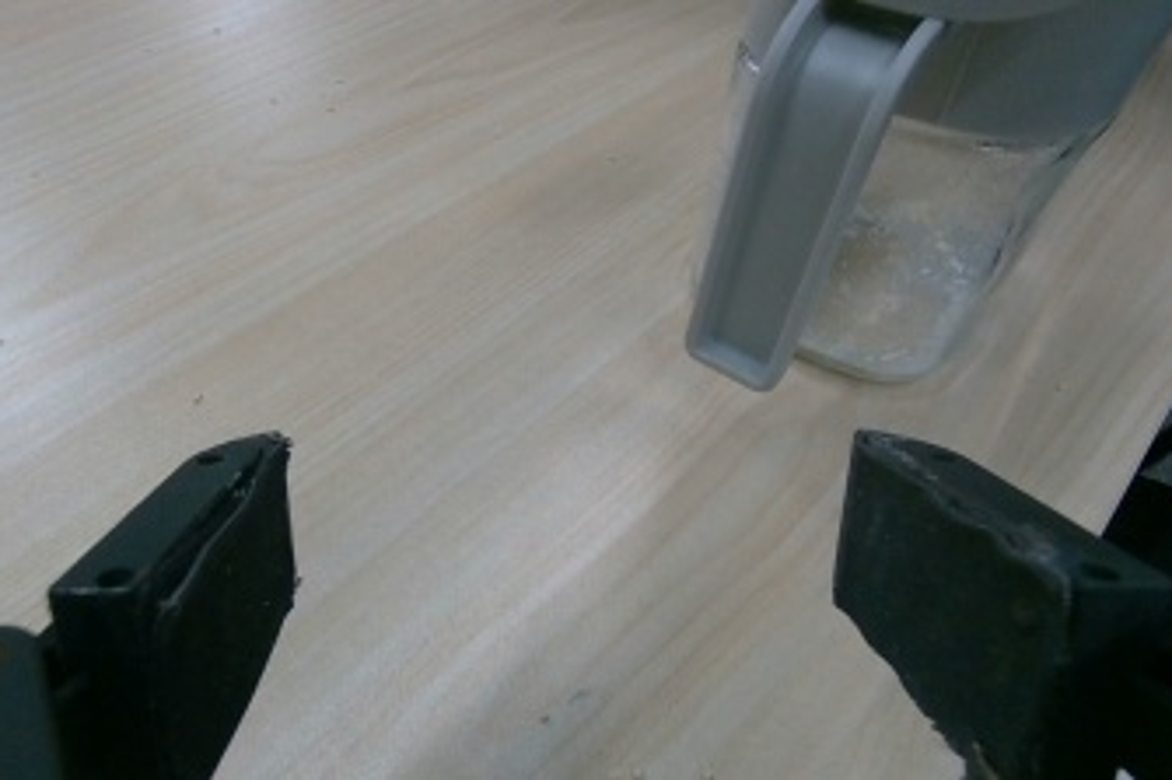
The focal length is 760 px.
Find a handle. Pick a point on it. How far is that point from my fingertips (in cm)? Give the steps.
Where the fingertips would meet: at (572, 470), depth: about 11.4 cm
Handle: at (844, 54), depth: about 12.6 cm
Forward = object depth - fingertip depth = 12.6 - 11.4 = 1.2 cm
Right of the fingertips: about 4.7 cm
Down from the fingertips: about -6.9 cm
Straight-line distance = sqrt(forward^2 + right^2 + down^2) = sqrt(1.2^2 + 4.7^2 + (-6.9)^2) = 8.4 cm
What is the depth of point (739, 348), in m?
0.161
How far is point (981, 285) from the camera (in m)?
0.171
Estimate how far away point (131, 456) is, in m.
0.180
